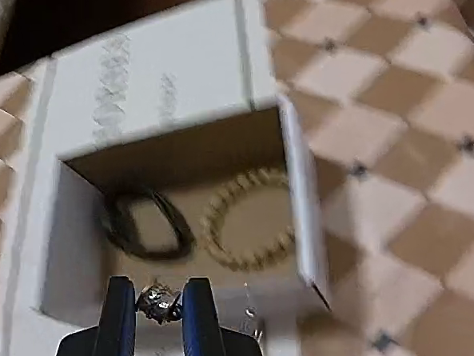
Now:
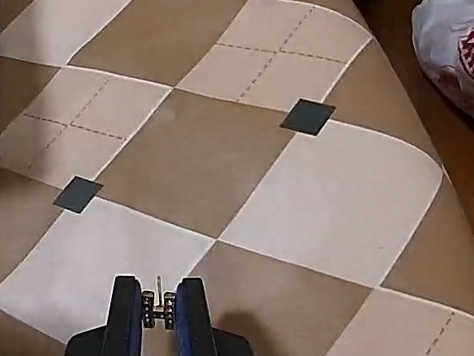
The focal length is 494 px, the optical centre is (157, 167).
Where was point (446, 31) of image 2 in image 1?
out of view
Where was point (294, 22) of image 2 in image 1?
out of view
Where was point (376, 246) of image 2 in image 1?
out of view
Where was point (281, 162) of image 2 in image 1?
out of view
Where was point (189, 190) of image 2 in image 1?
[445, 349]
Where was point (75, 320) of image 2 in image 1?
out of view
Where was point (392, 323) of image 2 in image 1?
out of view
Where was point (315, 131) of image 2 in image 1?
out of view
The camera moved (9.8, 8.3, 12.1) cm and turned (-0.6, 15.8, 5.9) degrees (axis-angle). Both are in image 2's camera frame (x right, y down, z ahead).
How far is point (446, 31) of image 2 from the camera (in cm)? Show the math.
In image 1: out of view, so can't triangulate
Estimated depth ≈ 52.4 cm
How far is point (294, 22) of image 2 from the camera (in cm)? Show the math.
In image 1: out of view, so can't triangulate
Estimated depth ≈ 17.8 cm
